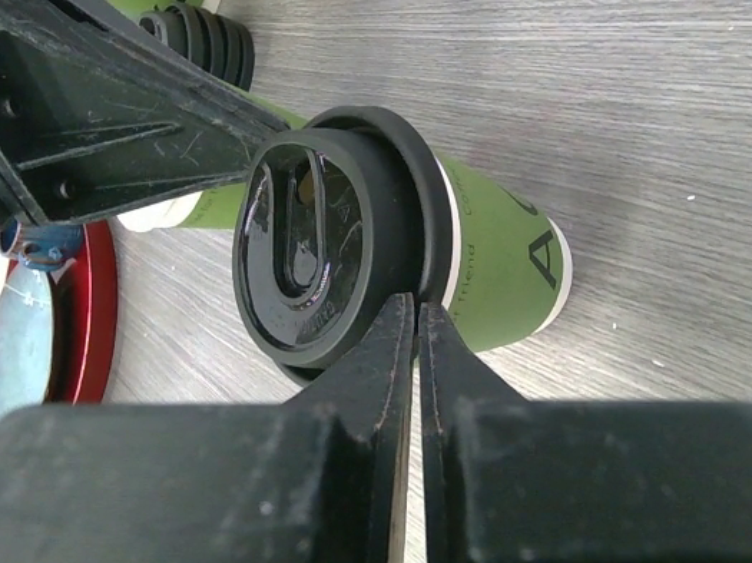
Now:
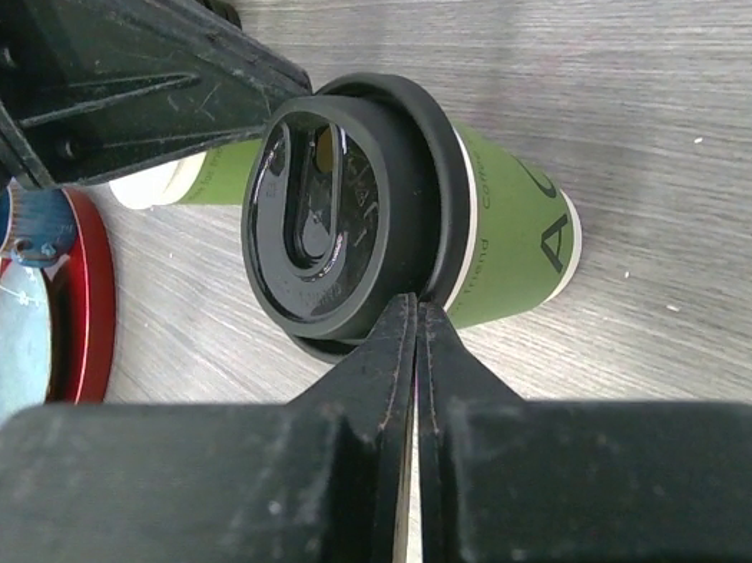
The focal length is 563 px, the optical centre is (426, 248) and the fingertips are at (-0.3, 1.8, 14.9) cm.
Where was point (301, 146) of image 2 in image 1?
[283, 184]
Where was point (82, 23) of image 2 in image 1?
[74, 78]
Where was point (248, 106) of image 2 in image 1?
[229, 153]
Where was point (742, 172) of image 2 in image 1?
[732, 233]
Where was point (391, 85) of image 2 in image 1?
[374, 116]
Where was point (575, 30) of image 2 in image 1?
[576, 78]
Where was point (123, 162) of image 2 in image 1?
[112, 203]
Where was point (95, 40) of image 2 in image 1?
[86, 93]
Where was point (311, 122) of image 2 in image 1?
[292, 159]
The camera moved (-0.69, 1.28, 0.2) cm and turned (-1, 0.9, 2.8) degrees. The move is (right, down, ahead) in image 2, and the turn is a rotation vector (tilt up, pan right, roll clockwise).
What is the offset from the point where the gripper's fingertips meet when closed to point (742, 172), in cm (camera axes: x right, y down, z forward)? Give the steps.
In image 1: (732, 233)
Lens distortion: small
Corrected for the turn = (732, 233) rotated by (1, -0.9, -2.8) degrees = (720, 209)
Parallax in y = 209 − 172 = 37 px
Pixels from centre = 209 − 248 = -39 px
Depth = (focal length × move down − pixels from centre × move ahead) ÷ parallax = (563 × 1.28 − (-39) × 0.2) ÷ 37 = (720.64 − (-7.8)) ÷ 37 = 728.44 ÷ 37 = 19.7 cm
Right of the camera = (x − centre x) × depth ÷ focal length = (742 − 426) × 19.7 ÷ 563 = 11.1 cm
Down from the camera = (y − centre y) × depth ÷ focal length = (172 − 248) × 19.7 ÷ 563 = -2.7 cm
Offset = (right, down, depth) − fingertips = (11.1, -2.7, 19.7) − (-0.3, 1.8, 14.9) = (11.4, -4.5, 4.8) cm
Between the fingers? no
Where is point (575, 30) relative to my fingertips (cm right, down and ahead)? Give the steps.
In image 1: (576, 78)
Lens distortion: small
Corrected for the turn = (576, 78) rotated by (1, -0.9, -2.8) degrees = (559, 61)
Parallax in y = 61 − 30 = 31 px
Pixels from centre = 61 − 248 = -187 px
Depth = (focal length × move down − pixels from centre × move ahead) ÷ parallax = (563 × 1.28 − (-187) × 0.2) ÷ 31 = (720.64 − (-37.4)) ÷ 31 = 758.04 ÷ 31 = 24.5 cm
Right of the camera = (x − centre x) × depth ÷ focal length = (575 − 426) × 24.5 ÷ 563 = 6.5 cm
Down from the camera = (y − centre y) × depth ÷ focal length = (30 − 248) × 24.5 ÷ 563 = -9.5 cm
Offset = (right, down, depth) − fingertips = (6.5, -9.5, 24.5) − (-0.3, 1.8, 14.9) = (6.8, -11.3, 9.6) cm
Between the fingers? no
